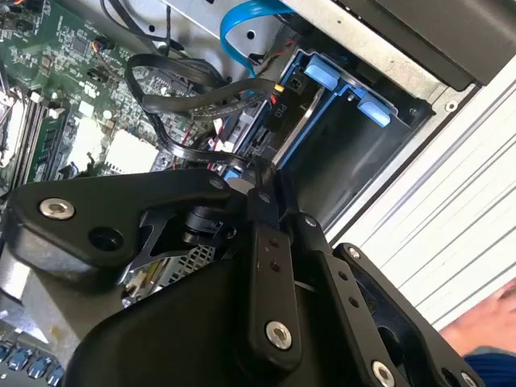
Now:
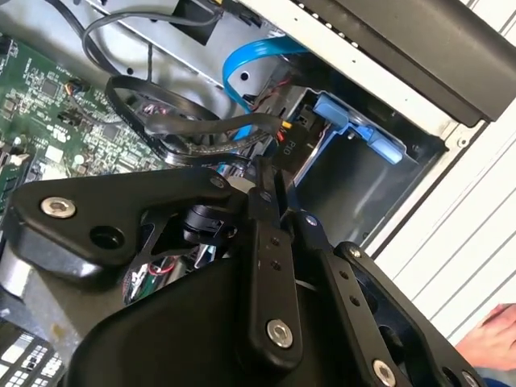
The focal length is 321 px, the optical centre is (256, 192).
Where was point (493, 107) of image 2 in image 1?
[484, 71]
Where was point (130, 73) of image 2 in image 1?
[151, 31]
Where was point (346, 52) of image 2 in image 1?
[331, 13]
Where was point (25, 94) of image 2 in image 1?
[59, 52]
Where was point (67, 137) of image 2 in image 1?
[96, 93]
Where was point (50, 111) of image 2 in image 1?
[81, 68]
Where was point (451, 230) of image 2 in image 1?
[469, 198]
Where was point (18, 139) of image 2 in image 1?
[55, 94]
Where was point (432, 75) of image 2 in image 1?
[420, 36]
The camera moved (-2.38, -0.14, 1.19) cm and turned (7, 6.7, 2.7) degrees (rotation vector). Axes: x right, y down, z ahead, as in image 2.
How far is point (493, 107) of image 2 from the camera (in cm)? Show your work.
In image 1: (484, 71)
Lens distortion: small
With the camera's turn undone = (484, 71) rotated by (-7, -6.7, -2.7) degrees = (420, 112)
Shift in x = 420 − 493 = -73 px
Pixels from centre = 420 − 256 = 164 px
Depth = (focal length × move right − pixels from centre × move ahead) ÷ shift = (321 × (-2.38) − 164 × 1.19) ÷ (-73) = (-763.98 − 195.16) ÷ (-73) = -959.14 ÷ (-73) = 13.1 cm
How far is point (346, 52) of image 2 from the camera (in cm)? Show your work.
In image 1: (331, 13)
Lens distortion: small
With the camera's turn undone = (331, 13) rotated by (-7, -6.7, -2.7) degrees = (282, 62)
Shift in x = 282 − 346 = -64 px
Pixels from centre = 282 − 256 = 26 px
Depth = (focal length × move right − pixels from centre × move ahead) ÷ shift = (321 × (-2.38) − 26 × 1.19) ÷ (-64) = (-763.98 − 30.94) ÷ (-64) = -794.92 ÷ (-64) = 12.4 cm
